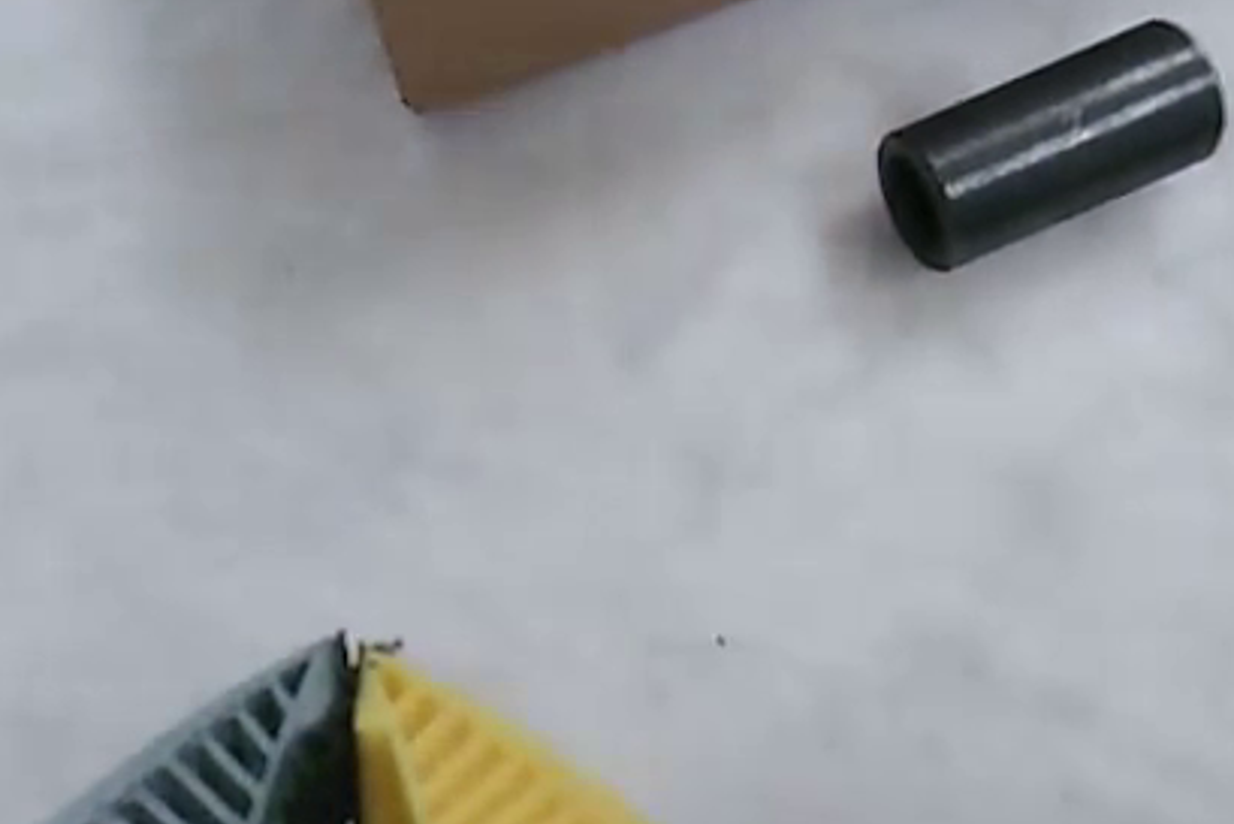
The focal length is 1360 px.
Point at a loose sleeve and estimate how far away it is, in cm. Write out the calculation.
Pixel: (1051, 140)
Endpoints: (1023, 77), (1083, 212)
Size in pixels = √((1083 − 1023)² + (212 − 77)²) = 148 px
Actual size ≈ 1.7 cm
Depth = focal length × actual size ÷ size in pixels = 1360 × 1.7 ÷ 148 = 15.6 cm
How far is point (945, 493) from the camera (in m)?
0.16
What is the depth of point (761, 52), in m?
0.18
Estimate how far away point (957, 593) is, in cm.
15.7
